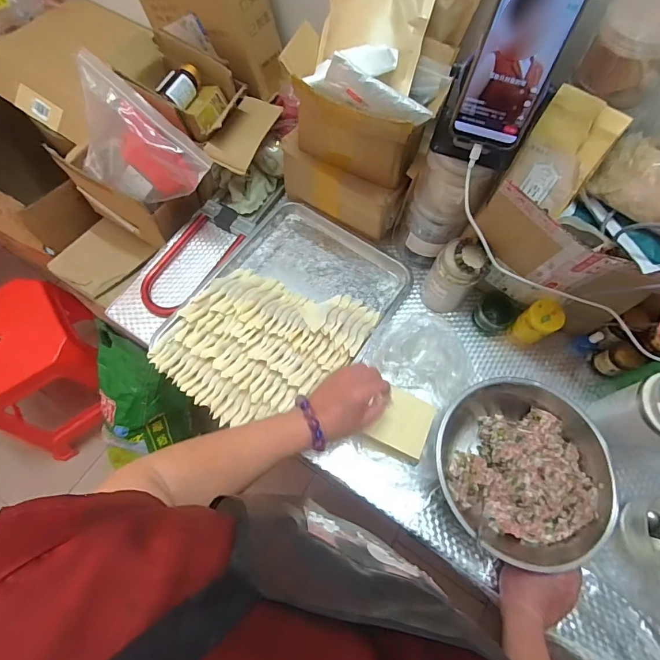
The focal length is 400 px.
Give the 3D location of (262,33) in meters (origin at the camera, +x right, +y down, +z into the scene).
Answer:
(-0.120, -0.526, 0.687)

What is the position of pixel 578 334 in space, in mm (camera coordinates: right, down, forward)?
(415, 5, 699)

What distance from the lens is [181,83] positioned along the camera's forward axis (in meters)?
0.671

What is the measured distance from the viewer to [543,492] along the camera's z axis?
568 mm

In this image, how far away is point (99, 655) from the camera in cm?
17.8

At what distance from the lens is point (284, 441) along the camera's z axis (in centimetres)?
47.6

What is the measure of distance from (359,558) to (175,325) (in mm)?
481

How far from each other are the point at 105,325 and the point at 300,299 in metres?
0.551

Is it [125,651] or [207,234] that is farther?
[207,234]

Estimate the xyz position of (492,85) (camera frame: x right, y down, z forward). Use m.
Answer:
(0.173, -0.263, 0.428)

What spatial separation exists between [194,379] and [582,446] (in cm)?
58.3

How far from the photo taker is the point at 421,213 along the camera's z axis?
0.647 m

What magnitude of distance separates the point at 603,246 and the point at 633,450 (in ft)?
1.188

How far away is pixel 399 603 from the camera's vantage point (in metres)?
0.270

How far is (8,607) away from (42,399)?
1.316m

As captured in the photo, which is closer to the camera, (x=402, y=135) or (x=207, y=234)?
(x=402, y=135)

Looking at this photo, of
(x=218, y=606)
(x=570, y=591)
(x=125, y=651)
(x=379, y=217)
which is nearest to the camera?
(x=125, y=651)

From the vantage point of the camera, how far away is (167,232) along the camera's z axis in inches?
30.90

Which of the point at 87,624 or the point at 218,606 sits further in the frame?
the point at 218,606

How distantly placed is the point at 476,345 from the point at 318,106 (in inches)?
18.04

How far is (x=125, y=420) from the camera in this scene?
100.0 centimetres

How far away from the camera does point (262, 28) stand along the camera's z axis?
684mm

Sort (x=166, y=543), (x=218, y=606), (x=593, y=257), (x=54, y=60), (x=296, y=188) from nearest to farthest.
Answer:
1. (x=218, y=606)
2. (x=166, y=543)
3. (x=593, y=257)
4. (x=296, y=188)
5. (x=54, y=60)
